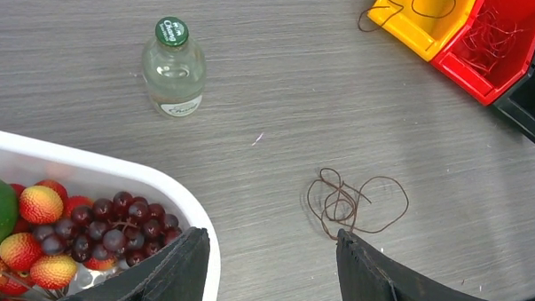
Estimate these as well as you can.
- the green cap forward separation from the fingertips along the gripper's axis: 209 millimeters.
- the green cap left or right of hand: Left.
